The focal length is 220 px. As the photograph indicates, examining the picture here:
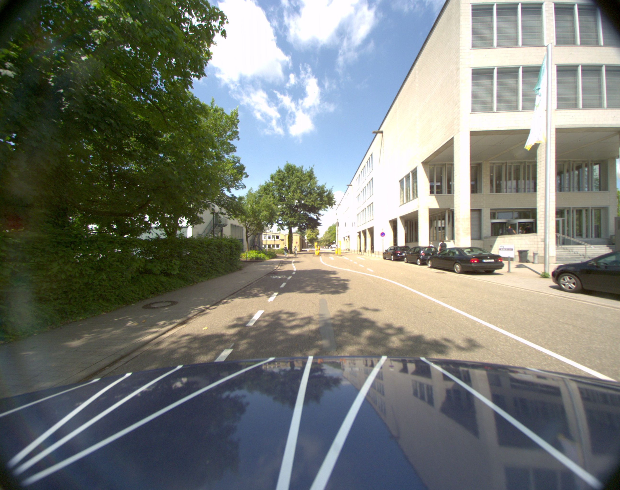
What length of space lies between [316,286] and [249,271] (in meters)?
6.66

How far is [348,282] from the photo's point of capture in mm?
9700

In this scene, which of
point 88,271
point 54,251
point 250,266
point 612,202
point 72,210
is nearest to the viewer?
point 54,251

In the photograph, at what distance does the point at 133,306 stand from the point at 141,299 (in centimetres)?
29

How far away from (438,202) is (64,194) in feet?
76.1

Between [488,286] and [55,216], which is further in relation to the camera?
[488,286]

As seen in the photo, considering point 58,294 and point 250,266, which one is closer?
point 58,294

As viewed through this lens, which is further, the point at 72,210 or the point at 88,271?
the point at 72,210

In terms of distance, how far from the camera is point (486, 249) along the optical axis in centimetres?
1951

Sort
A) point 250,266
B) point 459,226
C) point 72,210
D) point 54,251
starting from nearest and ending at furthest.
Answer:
1. point 54,251
2. point 72,210
3. point 459,226
4. point 250,266

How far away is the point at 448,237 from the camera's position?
20.4 m

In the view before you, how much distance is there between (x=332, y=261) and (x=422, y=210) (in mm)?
9658

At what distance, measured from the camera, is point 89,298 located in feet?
16.1

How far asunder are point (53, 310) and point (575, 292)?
13407 mm

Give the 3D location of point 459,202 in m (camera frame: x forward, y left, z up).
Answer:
(14.64, -9.96, 3.01)

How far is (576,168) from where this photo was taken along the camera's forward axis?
66.0ft

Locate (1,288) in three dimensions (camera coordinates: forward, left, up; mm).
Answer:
(3547, 5053, -663)

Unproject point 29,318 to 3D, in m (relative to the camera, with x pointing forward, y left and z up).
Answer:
(3.89, 5.04, -1.26)

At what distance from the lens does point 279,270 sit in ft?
49.2

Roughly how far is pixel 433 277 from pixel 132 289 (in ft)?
40.6

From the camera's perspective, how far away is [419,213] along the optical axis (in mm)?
20389

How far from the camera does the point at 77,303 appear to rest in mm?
4699

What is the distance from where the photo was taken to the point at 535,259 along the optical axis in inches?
576
